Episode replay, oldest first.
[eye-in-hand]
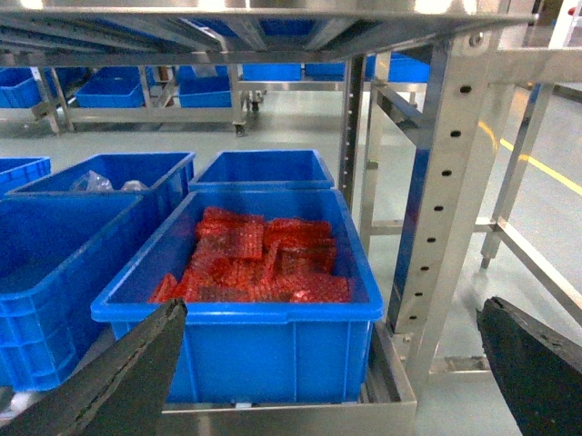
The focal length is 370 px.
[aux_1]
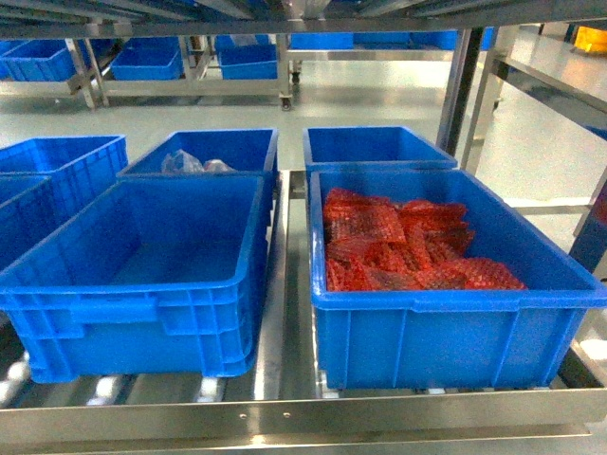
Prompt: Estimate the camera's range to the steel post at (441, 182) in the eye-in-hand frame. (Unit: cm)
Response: 44.9 centimetres

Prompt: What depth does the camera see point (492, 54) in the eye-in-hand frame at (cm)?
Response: 37.4 centimetres

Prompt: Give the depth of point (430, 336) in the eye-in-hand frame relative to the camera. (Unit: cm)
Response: 65.1 centimetres

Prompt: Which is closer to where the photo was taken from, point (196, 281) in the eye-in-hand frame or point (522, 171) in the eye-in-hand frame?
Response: point (196, 281) in the eye-in-hand frame

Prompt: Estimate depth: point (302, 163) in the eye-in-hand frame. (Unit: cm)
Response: 129.6 centimetres

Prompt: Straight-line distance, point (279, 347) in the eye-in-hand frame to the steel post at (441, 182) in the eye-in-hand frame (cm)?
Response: 28.7 centimetres

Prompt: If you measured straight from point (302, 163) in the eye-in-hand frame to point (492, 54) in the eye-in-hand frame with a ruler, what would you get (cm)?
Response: 94.1 centimetres

